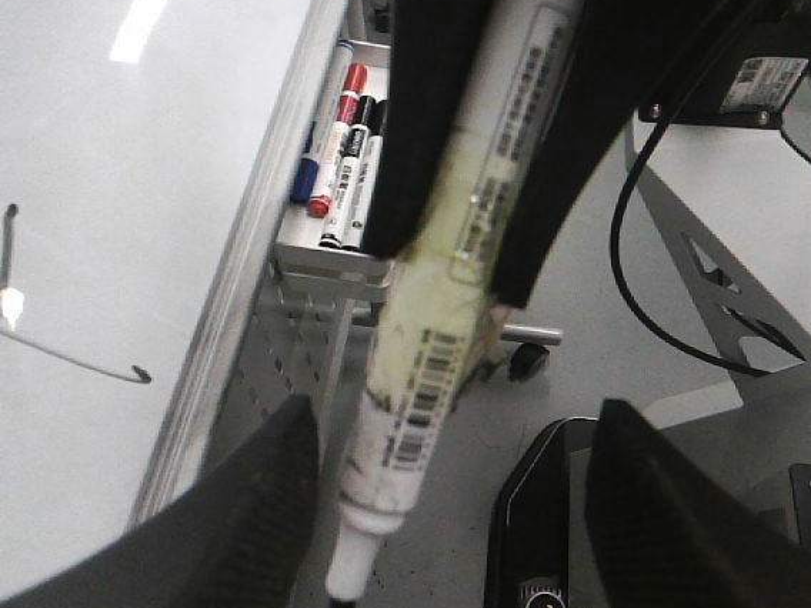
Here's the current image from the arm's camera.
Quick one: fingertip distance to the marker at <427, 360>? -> The marker at <427, 360> is 2 cm away.
